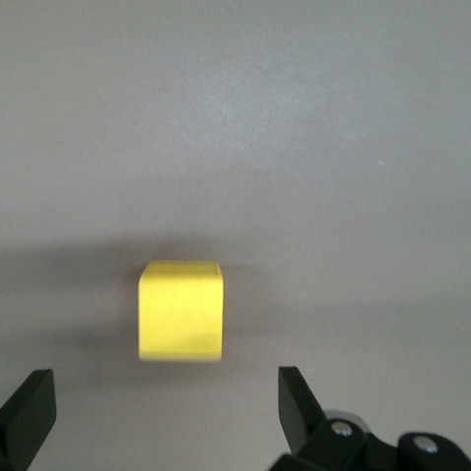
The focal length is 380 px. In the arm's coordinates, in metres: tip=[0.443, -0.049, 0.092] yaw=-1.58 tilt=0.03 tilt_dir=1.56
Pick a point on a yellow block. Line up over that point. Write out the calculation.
Yellow block: pixel (182, 293)
Spot straight below the gripper: (172, 343)
Offset right in the image ≈ 0.006 m
Offset up in the image ≈ 0.027 m
Image right, in the arm's axes = (cos(yaw), sin(yaw)) = (cos(-1.58), sin(-1.58)) = (-0.009, -1.000)
Image up, in the arm's axes = (-sin(yaw), cos(yaw)) = (1.000, -0.009)
Move = offset right × image right + offset up × image up = 0.006 × (-0.009, -1.000) + 0.027 × (1.000, -0.009) = (0.027, -0.006) m
Target = tip + move = (0.443, -0.049) + (0.027, -0.006) = (0.470, -0.055) m
Distance to move = √(0.027² + (-0.006)²) = 0.028 m
Lined up before the move (within 0.02 m)? 0.028 ≥ 0.02, so no
